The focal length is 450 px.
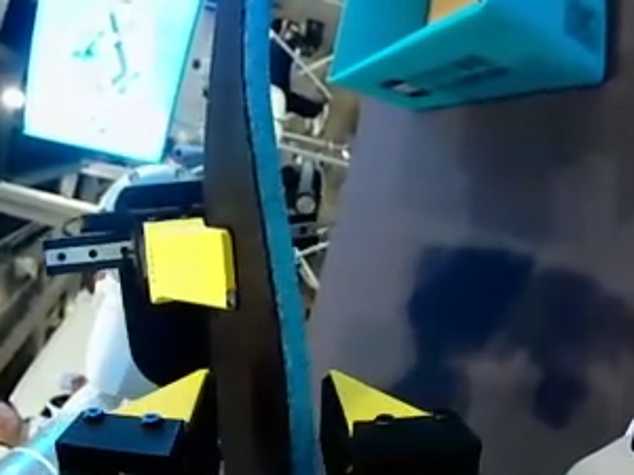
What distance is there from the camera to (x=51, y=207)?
5396 mm

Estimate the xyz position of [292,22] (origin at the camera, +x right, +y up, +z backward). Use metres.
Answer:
(-0.220, 2.280, -4.329)

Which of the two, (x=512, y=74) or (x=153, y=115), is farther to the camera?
(x=153, y=115)

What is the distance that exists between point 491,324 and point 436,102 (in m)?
0.29

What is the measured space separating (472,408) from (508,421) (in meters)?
0.05

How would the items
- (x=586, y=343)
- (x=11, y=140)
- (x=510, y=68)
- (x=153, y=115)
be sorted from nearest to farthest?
(x=586, y=343)
(x=510, y=68)
(x=153, y=115)
(x=11, y=140)

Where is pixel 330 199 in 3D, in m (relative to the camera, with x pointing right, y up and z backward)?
(0.106, 0.287, -3.371)

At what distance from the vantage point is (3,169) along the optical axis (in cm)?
517.8

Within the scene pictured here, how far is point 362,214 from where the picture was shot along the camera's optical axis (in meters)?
0.76

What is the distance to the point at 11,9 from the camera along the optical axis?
434.6 centimetres

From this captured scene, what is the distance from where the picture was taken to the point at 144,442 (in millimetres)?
76

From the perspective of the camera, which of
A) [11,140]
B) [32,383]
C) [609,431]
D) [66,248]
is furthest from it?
[11,140]

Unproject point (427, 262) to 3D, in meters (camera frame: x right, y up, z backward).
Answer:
(0.138, -0.032, -0.540)

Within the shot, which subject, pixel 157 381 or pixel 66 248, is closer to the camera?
pixel 66 248

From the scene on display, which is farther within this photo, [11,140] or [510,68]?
[11,140]

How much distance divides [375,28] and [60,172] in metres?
6.52

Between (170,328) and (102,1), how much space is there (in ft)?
5.17

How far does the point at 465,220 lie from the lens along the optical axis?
0.48m

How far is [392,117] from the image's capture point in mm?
719

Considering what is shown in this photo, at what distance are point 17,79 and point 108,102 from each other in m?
5.06

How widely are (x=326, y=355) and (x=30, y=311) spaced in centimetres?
629.1

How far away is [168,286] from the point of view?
124 mm

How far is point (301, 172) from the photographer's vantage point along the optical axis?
141.09 inches
